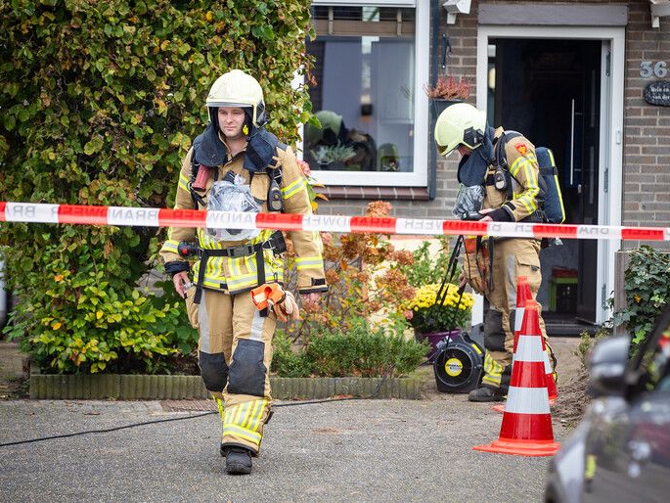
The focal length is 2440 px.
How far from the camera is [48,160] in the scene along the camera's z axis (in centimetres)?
1581

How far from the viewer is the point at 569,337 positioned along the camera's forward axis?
23.5m

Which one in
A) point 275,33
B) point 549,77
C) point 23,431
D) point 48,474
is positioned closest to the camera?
point 48,474

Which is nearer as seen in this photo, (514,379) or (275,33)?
(514,379)

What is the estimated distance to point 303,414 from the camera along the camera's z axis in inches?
613

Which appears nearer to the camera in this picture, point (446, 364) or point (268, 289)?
point (268, 289)

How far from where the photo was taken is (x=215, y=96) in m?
12.2

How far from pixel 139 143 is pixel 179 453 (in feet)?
11.9

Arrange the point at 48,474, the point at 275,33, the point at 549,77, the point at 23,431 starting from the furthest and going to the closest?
the point at 549,77, the point at 275,33, the point at 23,431, the point at 48,474

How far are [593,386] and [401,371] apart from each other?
35.9 ft

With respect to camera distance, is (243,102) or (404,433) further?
(404,433)

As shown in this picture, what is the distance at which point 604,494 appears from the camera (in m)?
6.14

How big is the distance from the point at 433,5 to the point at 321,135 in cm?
172

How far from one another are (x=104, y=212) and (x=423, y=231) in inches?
71.3

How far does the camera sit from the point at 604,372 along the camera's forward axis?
609 cm

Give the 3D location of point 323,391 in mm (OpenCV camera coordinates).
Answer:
(-81, 968, 16824)

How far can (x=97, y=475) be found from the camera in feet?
38.8

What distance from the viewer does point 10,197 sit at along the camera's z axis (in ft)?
53.6

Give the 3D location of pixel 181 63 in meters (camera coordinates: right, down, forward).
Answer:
(-1.00, -1.23, 15.94)

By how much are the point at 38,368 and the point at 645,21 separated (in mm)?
8618

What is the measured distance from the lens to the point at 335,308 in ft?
60.8

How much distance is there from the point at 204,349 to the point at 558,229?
2665mm

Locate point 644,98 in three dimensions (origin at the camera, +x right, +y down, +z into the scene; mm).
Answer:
(2949, -1460, 23256)
